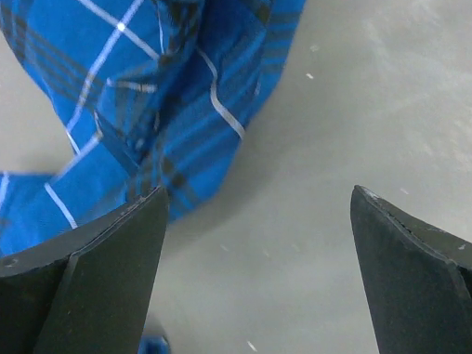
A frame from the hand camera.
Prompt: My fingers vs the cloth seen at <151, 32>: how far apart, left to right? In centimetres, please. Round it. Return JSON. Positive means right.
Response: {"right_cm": -6}

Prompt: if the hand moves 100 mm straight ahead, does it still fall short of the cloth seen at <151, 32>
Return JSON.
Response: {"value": false}

